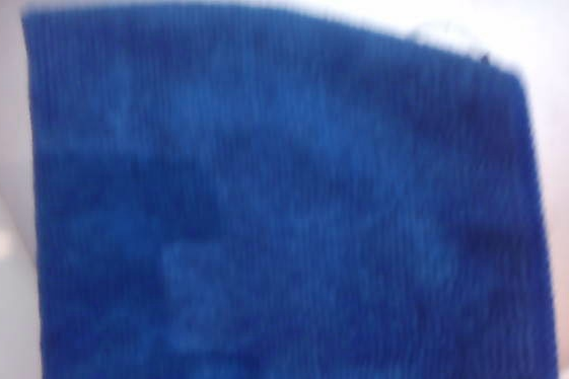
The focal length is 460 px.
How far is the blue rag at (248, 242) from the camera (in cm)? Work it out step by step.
True size ≈ 14.5 cm
Edge pixels: (37, 254), (542, 226)
Size in the image = √((542 − 37)² + (254 − 226)²) = 506 px
Distance from the camera = focal length × true size / size in the image = 460 × 14.5 / 506 = 13.2 cm
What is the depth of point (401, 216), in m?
0.134
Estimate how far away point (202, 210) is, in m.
0.144
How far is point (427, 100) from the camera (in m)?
0.136
